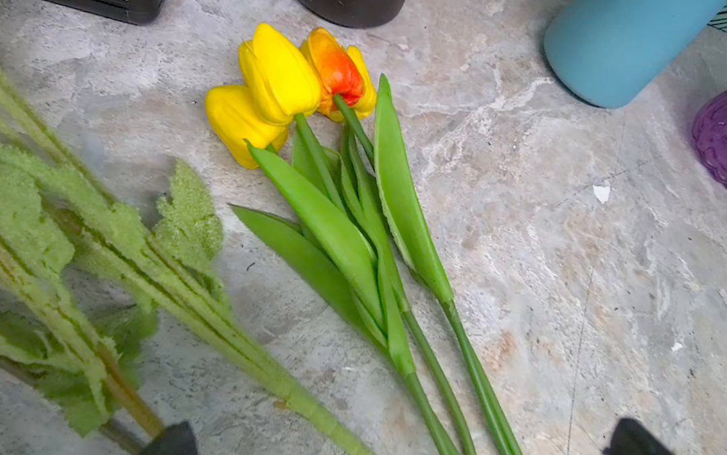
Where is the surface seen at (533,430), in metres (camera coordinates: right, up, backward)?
(0.092, -0.101, -0.248)

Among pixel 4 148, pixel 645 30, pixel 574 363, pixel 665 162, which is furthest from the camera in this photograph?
pixel 665 162

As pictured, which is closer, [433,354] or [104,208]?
[104,208]

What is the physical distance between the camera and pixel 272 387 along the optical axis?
0.697 feet

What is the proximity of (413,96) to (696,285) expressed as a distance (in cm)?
25.8

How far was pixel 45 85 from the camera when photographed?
0.249 m

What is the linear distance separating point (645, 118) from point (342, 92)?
1.099 ft

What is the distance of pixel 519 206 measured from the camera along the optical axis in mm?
315

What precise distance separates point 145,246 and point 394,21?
260mm

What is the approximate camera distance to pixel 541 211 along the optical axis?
31.9cm

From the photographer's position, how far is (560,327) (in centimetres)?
28.2

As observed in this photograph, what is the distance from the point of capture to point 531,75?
388 mm

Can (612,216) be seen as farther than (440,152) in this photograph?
Yes

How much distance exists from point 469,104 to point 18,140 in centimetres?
27.7

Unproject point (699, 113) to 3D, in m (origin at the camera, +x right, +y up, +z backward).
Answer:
(0.337, 0.107, -0.419)

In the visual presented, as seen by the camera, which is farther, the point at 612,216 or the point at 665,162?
the point at 665,162

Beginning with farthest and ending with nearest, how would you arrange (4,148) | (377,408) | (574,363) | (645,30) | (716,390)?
(645,30) > (716,390) > (574,363) > (377,408) > (4,148)

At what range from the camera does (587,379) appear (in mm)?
272

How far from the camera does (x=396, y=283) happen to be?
0.788ft

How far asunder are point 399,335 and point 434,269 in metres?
0.041

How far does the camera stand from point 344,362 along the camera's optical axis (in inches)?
9.24

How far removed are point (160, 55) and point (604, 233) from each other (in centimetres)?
32.6

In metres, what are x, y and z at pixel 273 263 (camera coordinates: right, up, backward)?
(-0.046, -0.017, -0.245)
